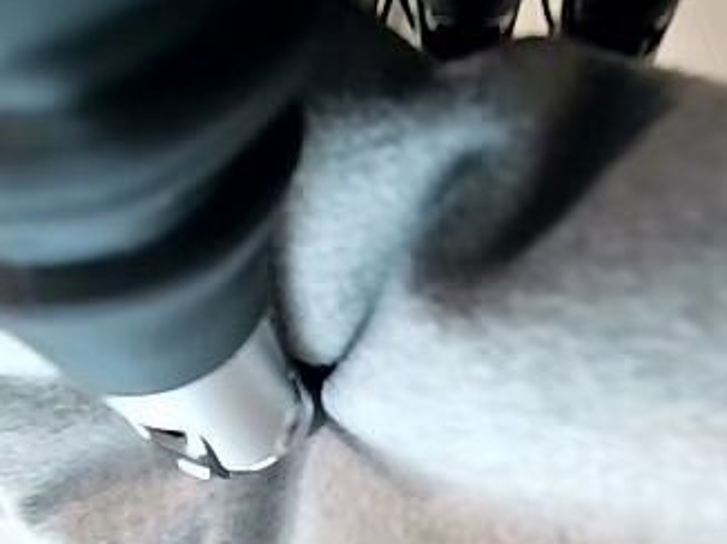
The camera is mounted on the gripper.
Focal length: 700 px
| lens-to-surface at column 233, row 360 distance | 3.6 in |
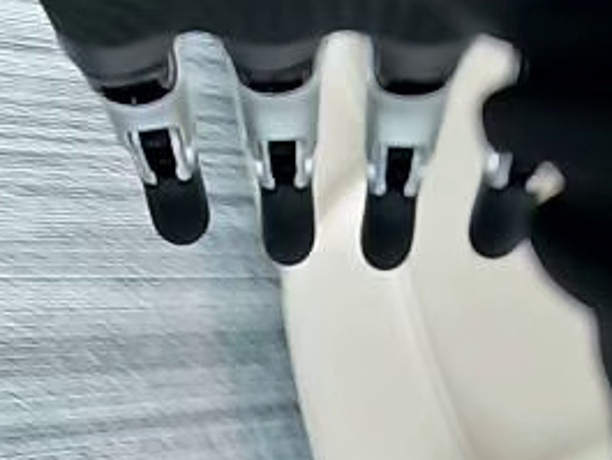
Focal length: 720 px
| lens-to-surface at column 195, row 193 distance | 7.1 in |
